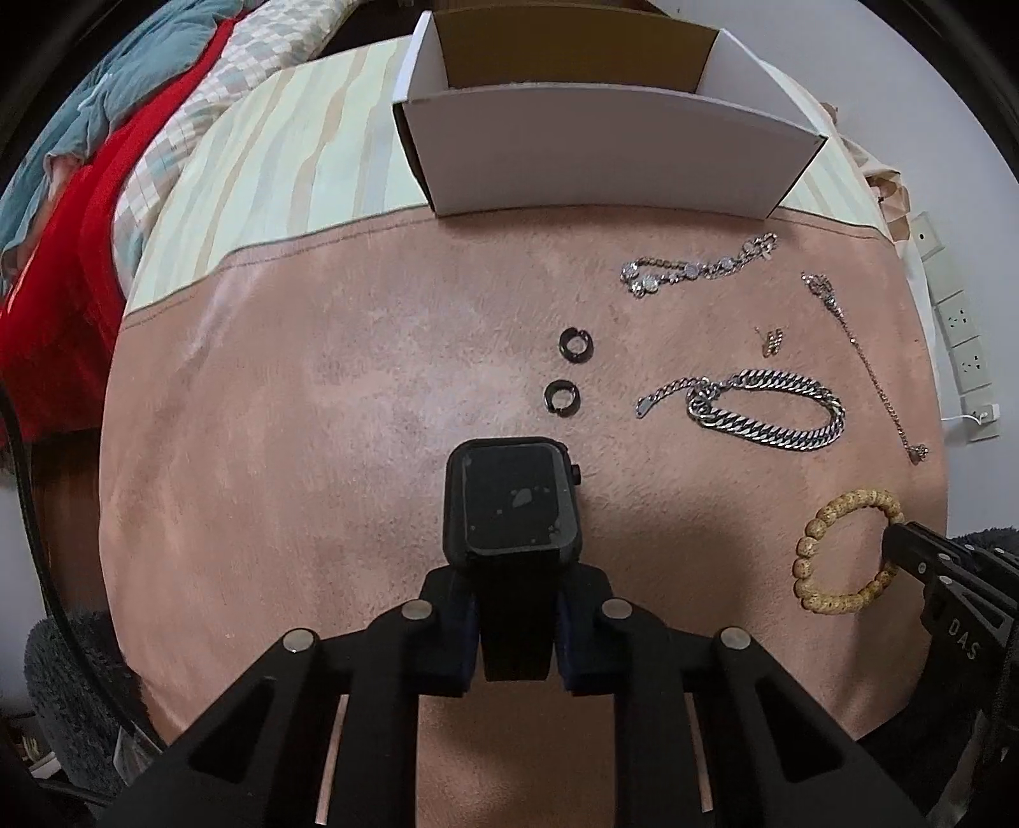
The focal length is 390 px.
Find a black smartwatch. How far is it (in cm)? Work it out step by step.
Position in the image: (511, 518)
Edge pixels: (448, 559), (578, 557)
Span in the image = √((578 - 448)² + (559 - 557)²) = 130 px
Actual span ≈ 3.1 cm
Depth = focal length × actual span / span in the image = 390 × 3.1 / 130 = 9.3 cm
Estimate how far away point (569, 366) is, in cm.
14.8
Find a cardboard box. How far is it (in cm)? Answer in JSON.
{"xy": [518, 104], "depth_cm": 10.3}
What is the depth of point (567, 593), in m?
0.09
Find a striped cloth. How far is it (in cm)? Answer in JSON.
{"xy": [309, 153], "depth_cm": 17.8}
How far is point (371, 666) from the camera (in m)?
0.06
